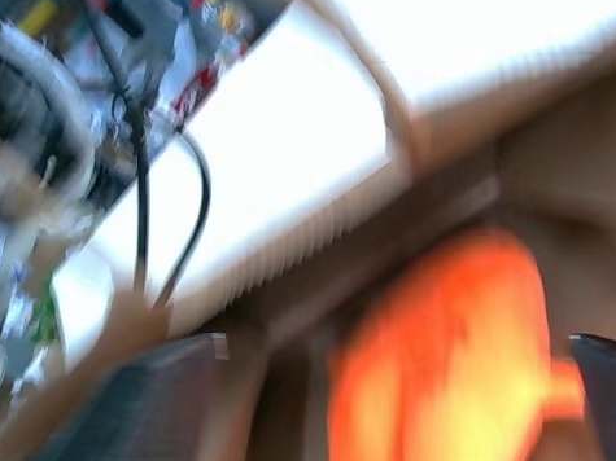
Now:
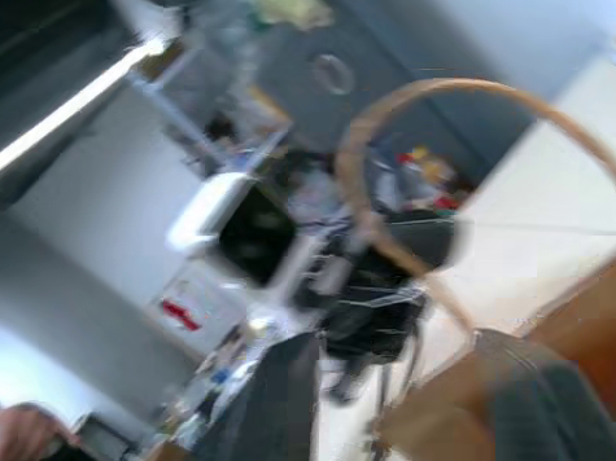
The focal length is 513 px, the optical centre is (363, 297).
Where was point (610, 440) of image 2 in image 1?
on the gripper
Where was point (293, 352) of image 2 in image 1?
on the gripper
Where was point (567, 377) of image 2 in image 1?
on the gripper
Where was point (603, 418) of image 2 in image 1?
on the gripper
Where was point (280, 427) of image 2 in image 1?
on the gripper
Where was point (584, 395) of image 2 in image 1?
on the gripper
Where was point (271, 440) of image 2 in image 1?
on the gripper
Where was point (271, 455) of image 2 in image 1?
on the gripper
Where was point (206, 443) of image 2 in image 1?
on the gripper
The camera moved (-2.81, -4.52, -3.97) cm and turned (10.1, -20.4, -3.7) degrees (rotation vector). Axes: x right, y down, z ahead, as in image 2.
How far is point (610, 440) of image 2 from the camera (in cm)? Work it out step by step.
Match in image 1: it moves with the camera, so can't triangulate
Depth by eye ≈ 6.5 cm
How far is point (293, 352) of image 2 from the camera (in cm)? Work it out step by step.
Match in image 1: it moves with the camera, so can't triangulate
Depth by eye ≈ 8.7 cm
